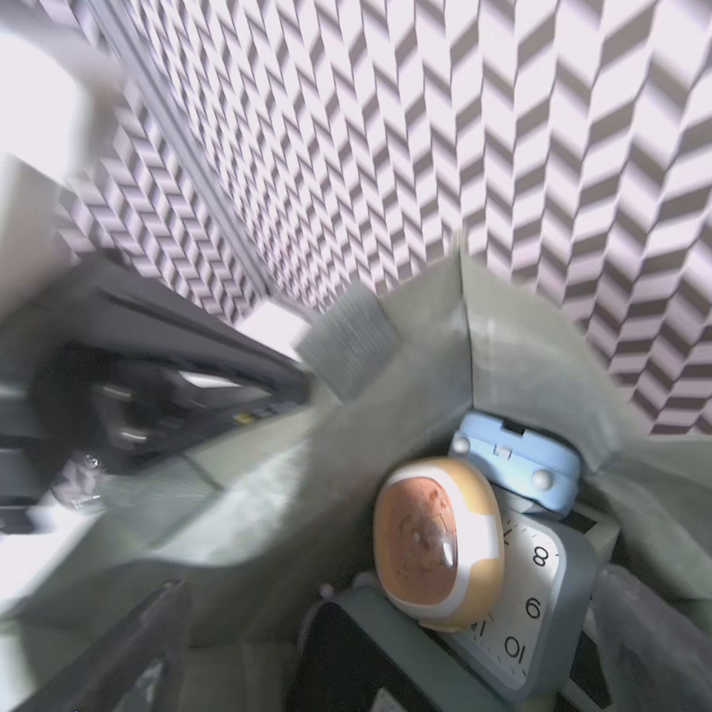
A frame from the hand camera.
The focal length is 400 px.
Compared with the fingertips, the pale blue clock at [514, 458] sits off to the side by 3.2 in to the right.
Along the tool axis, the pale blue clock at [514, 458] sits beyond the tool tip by 3.7 in.
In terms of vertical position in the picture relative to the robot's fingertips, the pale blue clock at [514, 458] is further up.
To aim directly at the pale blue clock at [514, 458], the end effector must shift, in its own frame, down.
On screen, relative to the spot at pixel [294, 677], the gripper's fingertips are higher.
